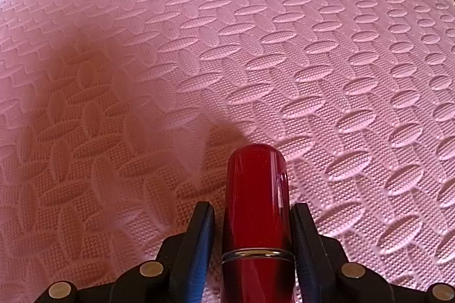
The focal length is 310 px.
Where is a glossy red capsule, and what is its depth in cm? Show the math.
Location: (256, 231)
Edge pixels: (223, 234), (290, 234)
Apparent size = 290 - 223 = 67 px
Physical size ≈ 2.4 cm
Depth = focal length · physical size / apparent size = 310 · 2.4 / 67 = 11.1 cm
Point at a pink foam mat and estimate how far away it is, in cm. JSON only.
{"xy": [258, 62], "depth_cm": 19.8}
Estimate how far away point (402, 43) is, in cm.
22.6
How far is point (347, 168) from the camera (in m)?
0.149
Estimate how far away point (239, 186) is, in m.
0.117
